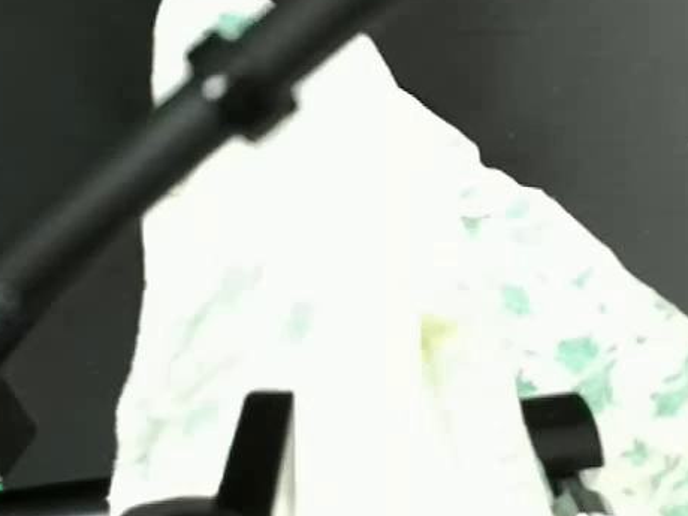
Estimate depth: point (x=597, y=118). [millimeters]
Point (x=597, y=118) sits 367 mm from the camera.

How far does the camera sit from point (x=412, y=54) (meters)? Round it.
The distance between the lens and point (x=412, y=54) is 0.37 m.

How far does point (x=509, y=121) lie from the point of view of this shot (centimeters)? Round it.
The estimated depth of point (x=509, y=121) from the camera is 37 cm.

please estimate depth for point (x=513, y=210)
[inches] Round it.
Point (x=513, y=210) lies at roughly 14 in from the camera.

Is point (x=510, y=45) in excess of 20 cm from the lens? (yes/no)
yes

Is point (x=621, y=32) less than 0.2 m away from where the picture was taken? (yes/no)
no

